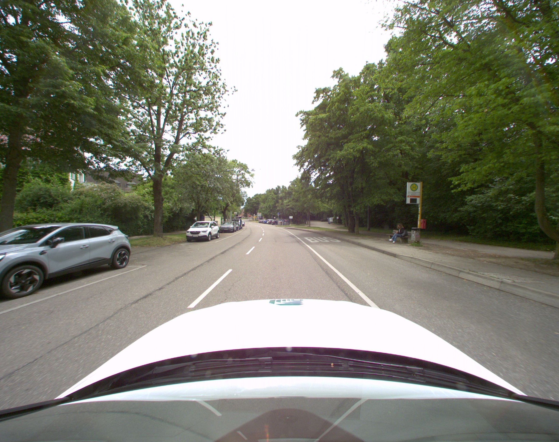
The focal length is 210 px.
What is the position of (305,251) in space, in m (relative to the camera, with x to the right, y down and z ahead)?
(1.07, 1.53, 10.20)

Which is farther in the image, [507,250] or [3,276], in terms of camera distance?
[507,250]

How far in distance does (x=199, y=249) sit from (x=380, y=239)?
12.4 m

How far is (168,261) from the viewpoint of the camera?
8212 mm

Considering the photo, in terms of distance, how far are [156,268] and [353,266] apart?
6.55 metres

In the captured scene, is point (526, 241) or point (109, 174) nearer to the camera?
point (109, 174)

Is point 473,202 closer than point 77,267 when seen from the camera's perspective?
No

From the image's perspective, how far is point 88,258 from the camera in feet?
19.7

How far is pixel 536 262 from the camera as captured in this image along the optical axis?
6.48 meters

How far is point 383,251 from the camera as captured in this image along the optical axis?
9.52 m

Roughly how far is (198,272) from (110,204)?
13.5 m

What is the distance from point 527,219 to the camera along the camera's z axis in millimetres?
10949

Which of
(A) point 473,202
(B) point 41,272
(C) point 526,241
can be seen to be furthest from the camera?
(A) point 473,202

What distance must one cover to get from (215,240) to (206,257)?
868cm

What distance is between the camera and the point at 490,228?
43.5 feet

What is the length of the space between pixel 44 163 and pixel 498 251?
1895 cm

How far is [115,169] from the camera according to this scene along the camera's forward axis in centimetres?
873

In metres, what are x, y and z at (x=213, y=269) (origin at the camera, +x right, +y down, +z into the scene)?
(-2.27, 1.58, 6.77)

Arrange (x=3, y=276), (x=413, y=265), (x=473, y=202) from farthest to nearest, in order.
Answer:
(x=473, y=202) → (x=413, y=265) → (x=3, y=276)

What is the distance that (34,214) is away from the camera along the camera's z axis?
13758mm

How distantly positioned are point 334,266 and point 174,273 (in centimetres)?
494

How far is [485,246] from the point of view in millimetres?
11373

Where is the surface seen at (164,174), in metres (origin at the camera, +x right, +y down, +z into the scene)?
(-7.63, -2.83, 13.40)
